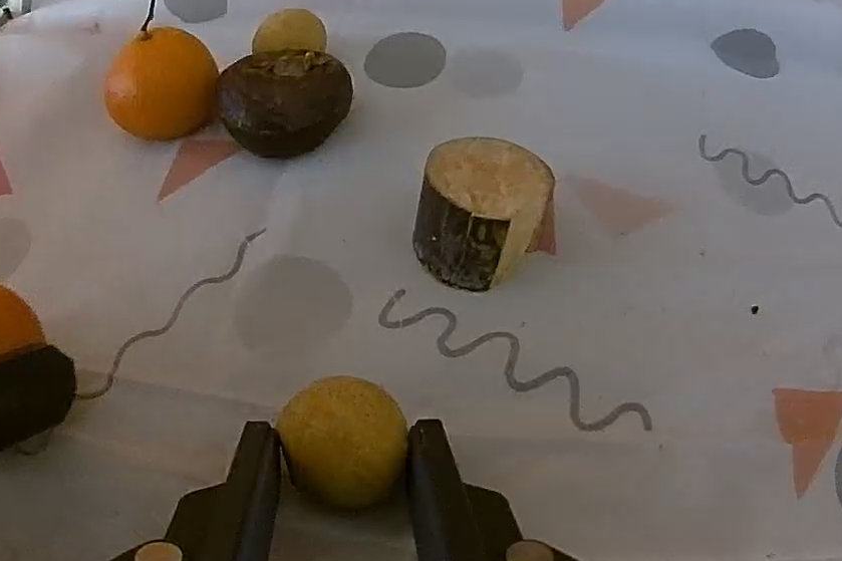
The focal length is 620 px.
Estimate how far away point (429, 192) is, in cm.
14.3
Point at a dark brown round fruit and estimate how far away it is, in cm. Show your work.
Location: (284, 101)
Opposite edges: (219, 110), (351, 97)
Size in the image = sqrt((351 - 219)^2 + (110 - 97)^2) = 133 px
True size: about 4.1 cm
Distance = focal length * true size / size in the image = 620 * 4.1 / 133 = 19.1 cm
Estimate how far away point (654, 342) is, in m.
0.133
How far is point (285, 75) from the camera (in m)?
0.185
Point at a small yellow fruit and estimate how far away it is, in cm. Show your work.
Location: (340, 428)
Opposite edges: (327, 377), (365, 507)
Size in the image = sqrt((365 - 327)^2 + (507 - 377)^2) = 135 px
True size: about 2.6 cm
Distance = focal length * true size / size in the image = 620 * 2.6 / 135 = 11.9 cm
